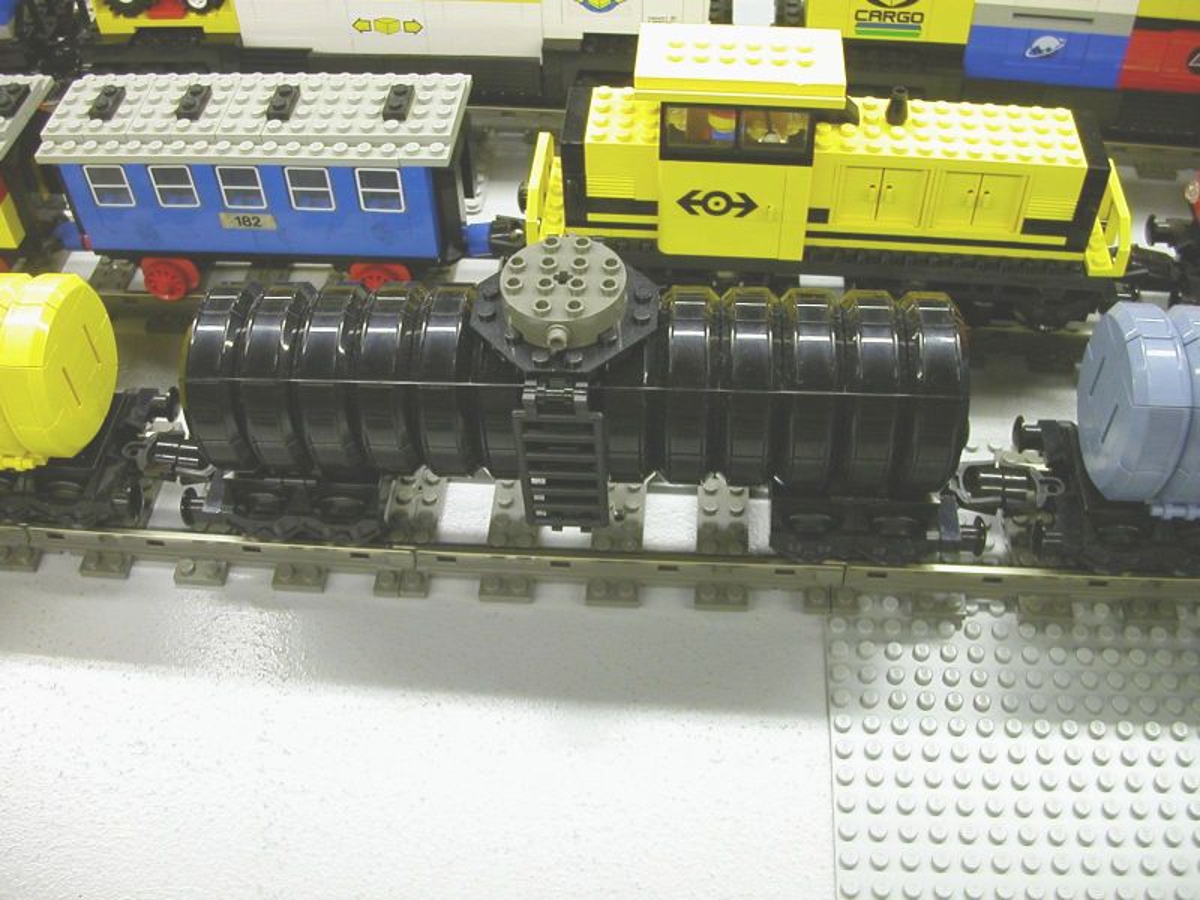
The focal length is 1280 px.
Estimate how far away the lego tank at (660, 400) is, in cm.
36.0
